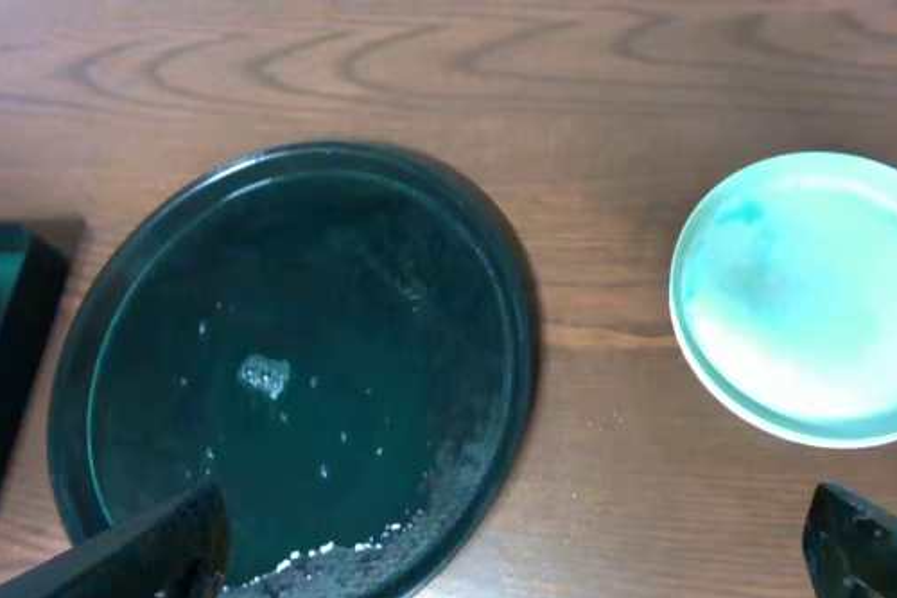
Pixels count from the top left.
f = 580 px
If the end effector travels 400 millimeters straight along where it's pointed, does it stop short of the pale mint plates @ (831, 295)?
Nope.
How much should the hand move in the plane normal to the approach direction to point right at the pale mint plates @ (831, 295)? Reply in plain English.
The in-plane displacement from the gripper axis to the pale mint plates @ (831, 295) amounts to 20.6 centimeters to the right and 6.8 centimeters down.
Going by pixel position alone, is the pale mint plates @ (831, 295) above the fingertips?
Yep.
